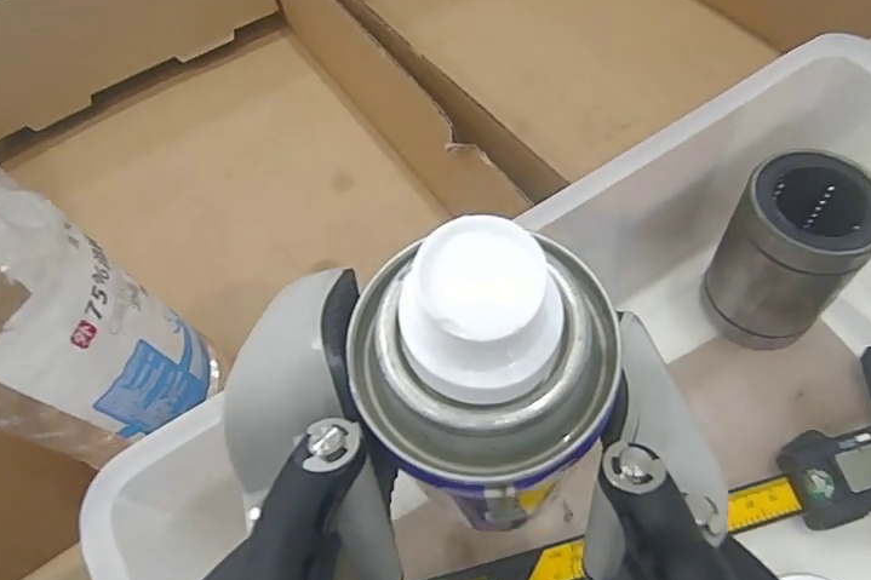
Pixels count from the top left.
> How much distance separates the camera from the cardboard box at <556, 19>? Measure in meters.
0.371 m
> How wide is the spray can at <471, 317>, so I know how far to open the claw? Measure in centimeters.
5.0 cm
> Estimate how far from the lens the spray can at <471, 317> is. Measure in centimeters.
8.6 cm
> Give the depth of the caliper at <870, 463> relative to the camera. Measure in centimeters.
21.5 cm
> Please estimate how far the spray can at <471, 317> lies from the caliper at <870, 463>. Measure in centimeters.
20.3 cm
